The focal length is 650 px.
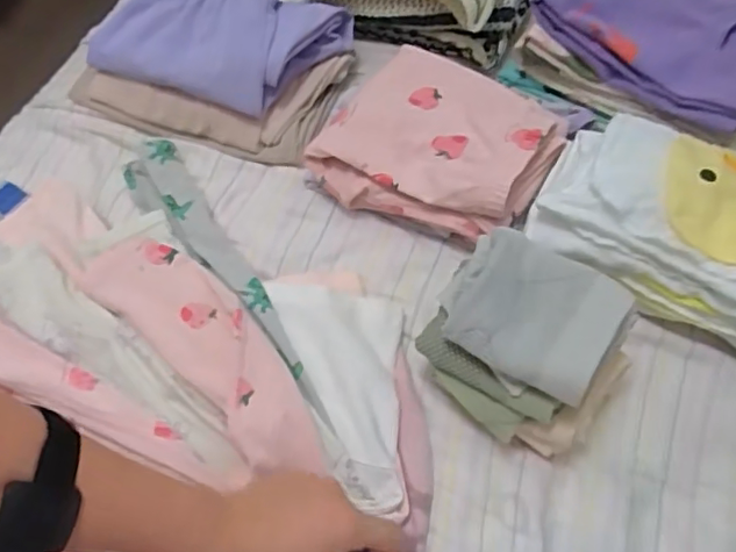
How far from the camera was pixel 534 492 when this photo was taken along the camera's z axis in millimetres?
465

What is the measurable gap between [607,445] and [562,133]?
256mm

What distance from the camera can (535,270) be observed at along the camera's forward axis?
1.448 feet

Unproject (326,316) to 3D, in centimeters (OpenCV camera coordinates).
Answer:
(-3.3, 3.1, 50.1)

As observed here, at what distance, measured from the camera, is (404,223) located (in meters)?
0.574

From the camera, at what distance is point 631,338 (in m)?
0.520

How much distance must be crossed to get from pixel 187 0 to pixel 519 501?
1.748 ft

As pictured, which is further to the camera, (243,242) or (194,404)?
(243,242)

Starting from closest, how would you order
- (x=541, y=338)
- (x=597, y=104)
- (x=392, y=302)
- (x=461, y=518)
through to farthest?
(x=541, y=338)
(x=461, y=518)
(x=392, y=302)
(x=597, y=104)

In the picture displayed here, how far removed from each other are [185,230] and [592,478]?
0.369 m

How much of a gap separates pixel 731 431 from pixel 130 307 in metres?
0.451

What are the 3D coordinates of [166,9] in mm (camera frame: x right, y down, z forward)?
(-200, -264, 628)

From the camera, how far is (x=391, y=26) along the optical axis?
2.132 ft

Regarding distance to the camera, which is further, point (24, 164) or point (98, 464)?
point (24, 164)

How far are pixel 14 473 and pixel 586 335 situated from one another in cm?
32.2

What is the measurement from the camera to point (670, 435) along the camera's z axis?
0.494 meters

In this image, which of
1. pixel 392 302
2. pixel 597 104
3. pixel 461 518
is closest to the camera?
pixel 461 518

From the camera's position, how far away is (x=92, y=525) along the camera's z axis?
1.023 ft

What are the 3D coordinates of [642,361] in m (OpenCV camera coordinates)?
(0.204, 0.064, 0.514)

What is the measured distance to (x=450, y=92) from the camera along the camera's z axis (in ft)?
1.930

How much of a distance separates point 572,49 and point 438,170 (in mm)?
160

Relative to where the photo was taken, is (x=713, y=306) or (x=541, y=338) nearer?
(x=541, y=338)

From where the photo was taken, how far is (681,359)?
517 mm
